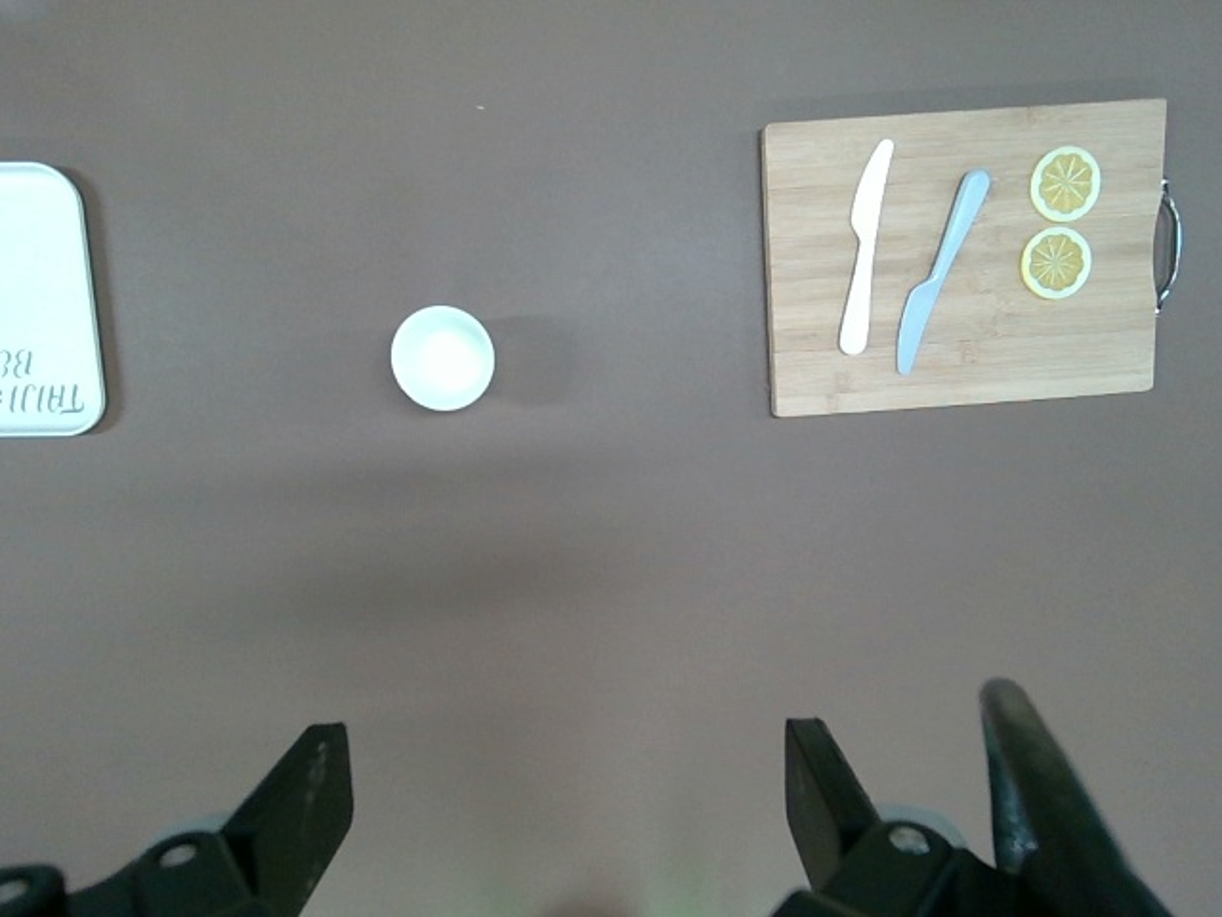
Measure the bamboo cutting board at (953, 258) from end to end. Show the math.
Real size ~ 32.7 cm
Edges: (768, 270), (1153, 246)
Size in pixels = sqrt((1153 - 768)**2 + (270 - 246)**2) = 386 px
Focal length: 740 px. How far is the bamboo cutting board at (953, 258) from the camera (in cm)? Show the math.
Distance = focal length * real size / size in pixels = 740 * 32.7 / 386 = 62.7 cm
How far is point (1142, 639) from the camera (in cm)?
67.9
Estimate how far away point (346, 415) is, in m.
0.634
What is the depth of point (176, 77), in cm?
59.1
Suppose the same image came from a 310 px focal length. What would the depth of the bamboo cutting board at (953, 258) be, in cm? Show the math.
Distance = focal length * real size / size in pixels = 310 * 32.7 / 386 = 26.3 cm
